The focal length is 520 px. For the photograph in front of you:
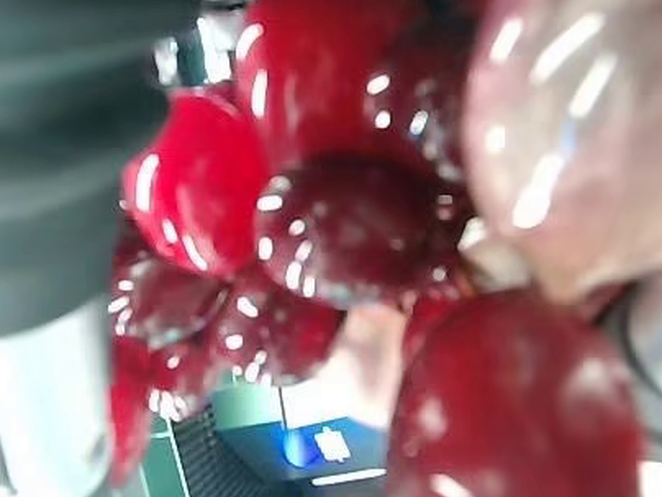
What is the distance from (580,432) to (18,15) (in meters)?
0.123

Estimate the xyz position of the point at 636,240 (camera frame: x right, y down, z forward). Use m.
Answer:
(0.040, -0.001, 0.078)

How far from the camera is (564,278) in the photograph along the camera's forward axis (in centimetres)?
10.3

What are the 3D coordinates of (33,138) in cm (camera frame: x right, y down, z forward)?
(-6.3, -2.3, 10.1)

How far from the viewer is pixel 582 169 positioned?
0.069 metres

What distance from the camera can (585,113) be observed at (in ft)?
0.219

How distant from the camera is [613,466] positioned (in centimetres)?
9.0

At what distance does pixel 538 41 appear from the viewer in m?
0.076

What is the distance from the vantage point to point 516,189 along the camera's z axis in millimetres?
76

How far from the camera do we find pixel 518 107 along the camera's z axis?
72mm

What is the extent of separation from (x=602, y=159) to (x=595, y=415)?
5.8cm

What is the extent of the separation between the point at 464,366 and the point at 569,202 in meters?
0.050

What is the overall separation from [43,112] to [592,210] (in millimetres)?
100

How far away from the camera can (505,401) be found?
0.110 m

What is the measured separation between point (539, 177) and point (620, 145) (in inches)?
0.42

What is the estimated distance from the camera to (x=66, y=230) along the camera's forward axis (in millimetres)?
120

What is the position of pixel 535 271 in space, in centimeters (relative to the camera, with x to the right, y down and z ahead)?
(3.9, 0.4, 10.9)
